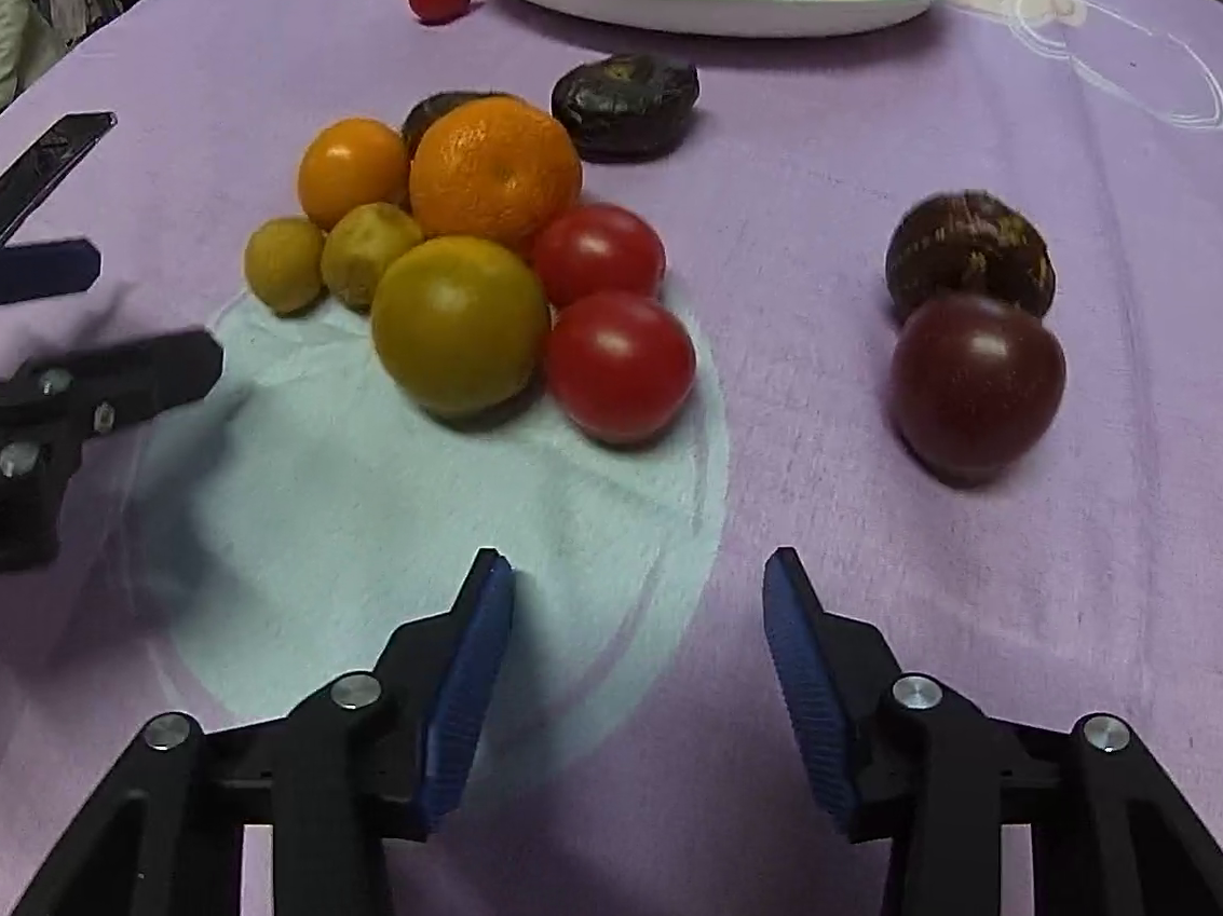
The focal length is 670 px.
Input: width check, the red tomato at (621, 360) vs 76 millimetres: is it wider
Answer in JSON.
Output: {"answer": false}
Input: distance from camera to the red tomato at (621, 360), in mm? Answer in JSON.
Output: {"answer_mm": 126}
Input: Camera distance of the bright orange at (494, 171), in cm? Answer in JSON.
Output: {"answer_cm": 15.1}
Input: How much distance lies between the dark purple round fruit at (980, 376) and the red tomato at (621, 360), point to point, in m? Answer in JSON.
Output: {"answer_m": 0.070}
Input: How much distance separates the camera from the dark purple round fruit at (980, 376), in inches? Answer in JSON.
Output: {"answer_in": 4.6}
